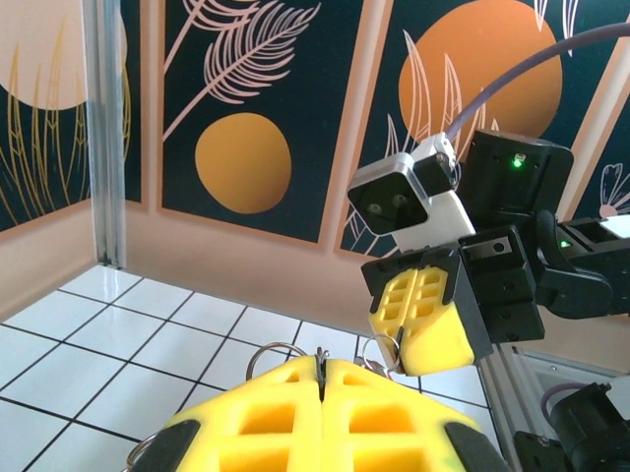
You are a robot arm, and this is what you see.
* **more distant: pixel (198, 70) or pixel (433, 408):** pixel (198, 70)
* **more distant: the aluminium post located at (107, 127) or pixel (74, 19):** the aluminium post located at (107, 127)
* **more distant: pixel (272, 41) or pixel (275, 191):** pixel (275, 191)
* **more distant: pixel (169, 280) or pixel (53, 18):** pixel (169, 280)
* **distance from the aluminium post located at (107, 127) to pixel (433, 408):** 76.2cm
